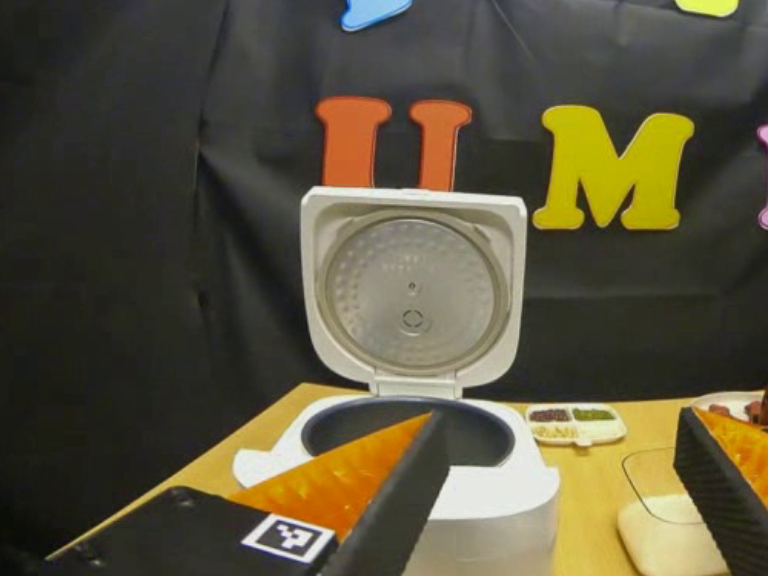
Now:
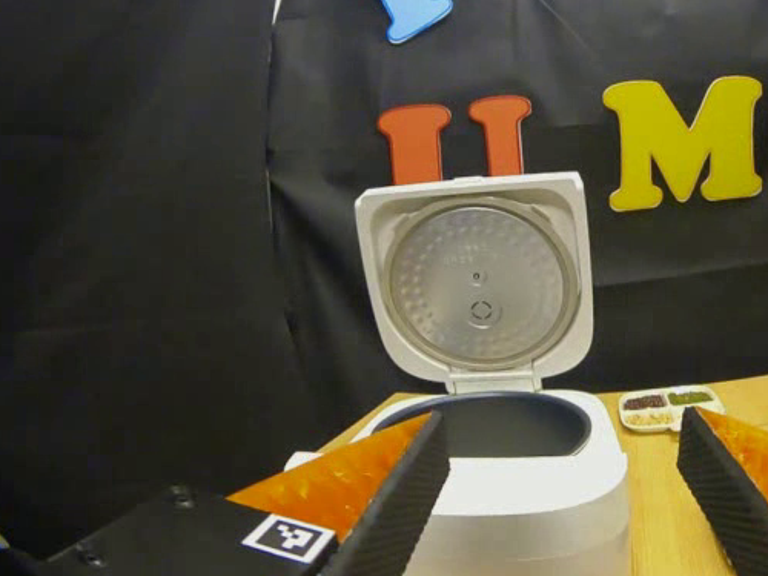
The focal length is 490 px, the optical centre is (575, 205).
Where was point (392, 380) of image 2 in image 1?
[300, 371]
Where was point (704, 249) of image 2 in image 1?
[615, 275]
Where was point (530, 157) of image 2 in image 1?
[462, 165]
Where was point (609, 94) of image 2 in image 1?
[548, 114]
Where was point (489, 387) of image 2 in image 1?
[413, 392]
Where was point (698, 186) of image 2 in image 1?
[618, 214]
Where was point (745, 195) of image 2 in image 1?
[662, 228]
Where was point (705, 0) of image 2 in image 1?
[658, 35]
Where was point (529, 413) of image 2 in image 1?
[459, 421]
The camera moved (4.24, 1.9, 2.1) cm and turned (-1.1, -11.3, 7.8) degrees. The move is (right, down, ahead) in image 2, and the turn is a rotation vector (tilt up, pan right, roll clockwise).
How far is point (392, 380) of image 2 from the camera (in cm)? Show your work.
Match in image 1: (300, 371)
Lens distortion: too large to triangulate
Depth ≈ 96.8 cm
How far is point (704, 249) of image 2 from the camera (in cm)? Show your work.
Match in image 1: (615, 275)
Lens distortion: too large to triangulate
Depth ≈ 102.5 cm
